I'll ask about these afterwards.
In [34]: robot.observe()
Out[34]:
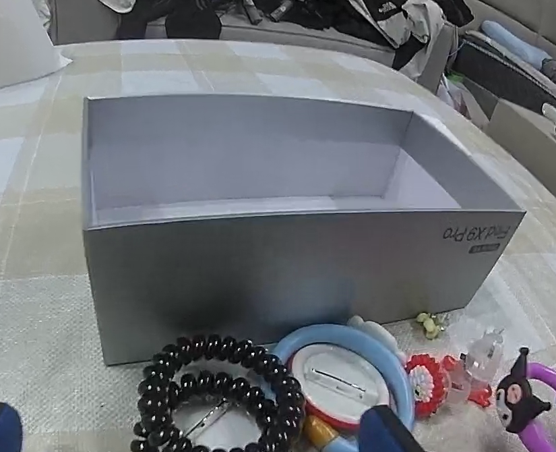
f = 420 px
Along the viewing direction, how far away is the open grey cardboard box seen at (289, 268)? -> 13.4 cm
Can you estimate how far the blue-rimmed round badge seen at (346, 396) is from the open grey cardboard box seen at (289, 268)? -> 5.1 cm
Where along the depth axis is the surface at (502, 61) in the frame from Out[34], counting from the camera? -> 171.1 cm
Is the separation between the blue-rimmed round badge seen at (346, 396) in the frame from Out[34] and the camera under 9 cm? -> nope
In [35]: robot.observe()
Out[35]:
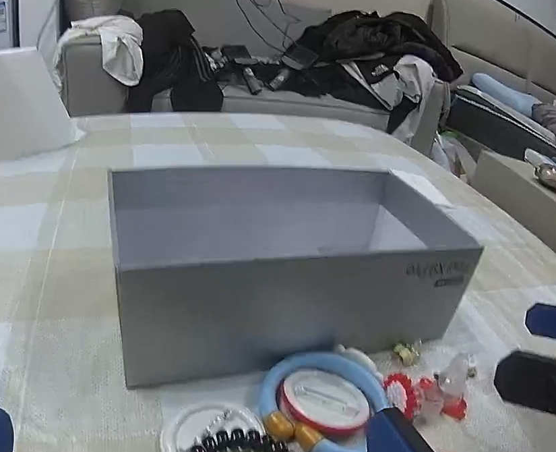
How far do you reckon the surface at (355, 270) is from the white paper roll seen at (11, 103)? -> 38.9 cm
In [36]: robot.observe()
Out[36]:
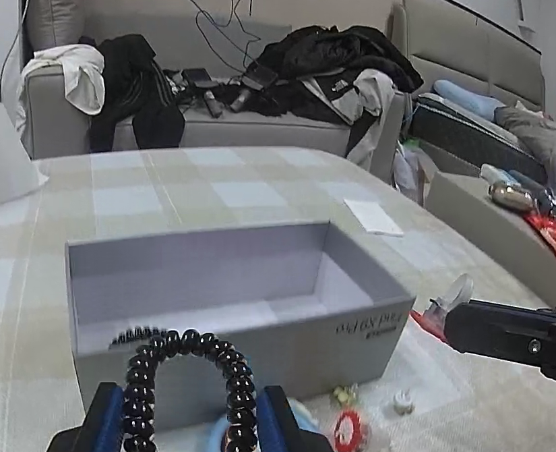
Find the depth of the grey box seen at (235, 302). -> 29.4 cm
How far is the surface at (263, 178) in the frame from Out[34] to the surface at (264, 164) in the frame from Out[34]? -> 0.9 cm
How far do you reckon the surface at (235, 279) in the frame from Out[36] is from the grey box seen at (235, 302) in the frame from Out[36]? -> 1.9 cm
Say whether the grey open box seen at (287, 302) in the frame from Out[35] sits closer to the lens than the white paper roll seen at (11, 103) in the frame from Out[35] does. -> yep
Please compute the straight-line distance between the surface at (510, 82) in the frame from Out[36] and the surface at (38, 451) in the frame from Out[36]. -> 333.5 cm
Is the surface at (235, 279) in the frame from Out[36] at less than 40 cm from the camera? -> yep
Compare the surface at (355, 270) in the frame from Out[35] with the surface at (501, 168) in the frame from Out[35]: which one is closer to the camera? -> the surface at (355, 270) in the frame from Out[35]
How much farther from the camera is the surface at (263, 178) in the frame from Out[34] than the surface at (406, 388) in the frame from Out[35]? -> 6.3 cm
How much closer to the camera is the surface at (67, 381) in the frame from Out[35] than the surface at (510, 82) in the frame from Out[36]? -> 246.5 cm
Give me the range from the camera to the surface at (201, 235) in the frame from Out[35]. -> 24.8 cm
